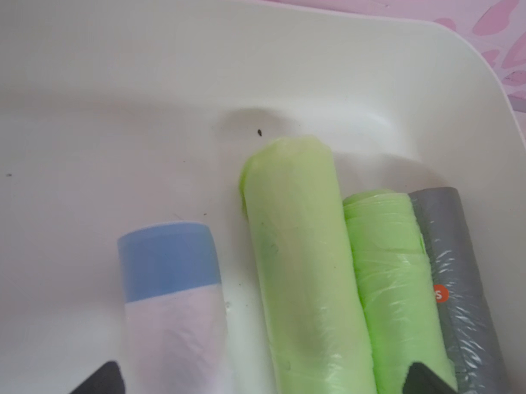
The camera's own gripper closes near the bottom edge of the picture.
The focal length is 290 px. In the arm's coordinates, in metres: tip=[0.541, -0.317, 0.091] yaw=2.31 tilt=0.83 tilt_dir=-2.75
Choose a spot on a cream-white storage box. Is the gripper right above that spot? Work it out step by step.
Cream-white storage box: pixel (173, 47)
Where the gripper would land: (235, 360)
Offset right in the picture ≈ -0.039 m
Offset up in the picture ≈ 0.136 m
Picture right, in the arm's axes = (cos(yaw), sin(yaw)) = (cos(2.31), sin(2.31)) = (-0.674, 0.739)
Picture up, in the arm's axes = (-sin(yaw), cos(yaw)) = (-0.739, -0.674)
Move = offset right × picture right + offset up × picture up = -0.039 × (-0.674, 0.739) + 0.136 × (-0.739, -0.674) = (-0.074, -0.120) m
Target = tip + move = (0.541, -0.317) + (-0.074, -0.120) = (0.467, -0.437) m
Length of the move = √((-0.074)² + (-0.120)²) = 0.141 m
Lined up (within 0.02 m)? 0.141 ≥ 0.02, so no
